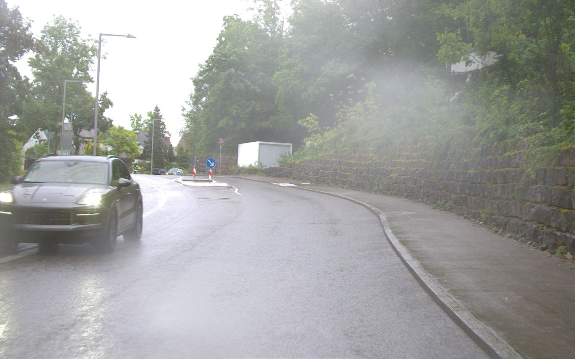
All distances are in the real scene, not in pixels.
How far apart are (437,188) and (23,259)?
25603 mm

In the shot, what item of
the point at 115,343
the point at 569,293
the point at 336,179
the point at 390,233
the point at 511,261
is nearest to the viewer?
the point at 115,343

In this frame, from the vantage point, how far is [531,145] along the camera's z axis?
2351 cm

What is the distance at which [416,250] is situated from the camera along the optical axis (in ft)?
61.4

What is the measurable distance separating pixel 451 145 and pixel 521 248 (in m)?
19.2

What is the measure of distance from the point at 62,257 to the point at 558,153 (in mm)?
9081

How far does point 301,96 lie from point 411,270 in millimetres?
63029

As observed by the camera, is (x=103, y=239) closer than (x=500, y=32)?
Yes

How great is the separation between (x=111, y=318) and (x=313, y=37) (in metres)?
70.3

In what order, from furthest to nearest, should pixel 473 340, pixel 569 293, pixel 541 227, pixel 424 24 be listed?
1. pixel 424 24
2. pixel 541 227
3. pixel 569 293
4. pixel 473 340

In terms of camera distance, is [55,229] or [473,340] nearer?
[473,340]

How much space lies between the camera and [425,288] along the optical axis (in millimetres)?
13554

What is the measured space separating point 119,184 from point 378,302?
868cm

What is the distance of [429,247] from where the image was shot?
1944 cm

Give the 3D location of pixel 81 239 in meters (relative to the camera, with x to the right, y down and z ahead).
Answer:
(-3.44, 1.07, 17.31)

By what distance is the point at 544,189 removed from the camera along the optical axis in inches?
794

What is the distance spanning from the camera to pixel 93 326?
9.76 metres

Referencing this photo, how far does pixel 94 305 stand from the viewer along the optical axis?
11198 millimetres

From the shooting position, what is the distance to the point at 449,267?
15.5 meters

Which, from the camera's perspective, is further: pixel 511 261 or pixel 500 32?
pixel 500 32

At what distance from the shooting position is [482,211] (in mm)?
28832

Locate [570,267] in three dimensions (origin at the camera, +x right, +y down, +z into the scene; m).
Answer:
(4.29, 1.37, 15.42)

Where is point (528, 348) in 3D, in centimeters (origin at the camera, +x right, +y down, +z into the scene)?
(200, 141, 846)
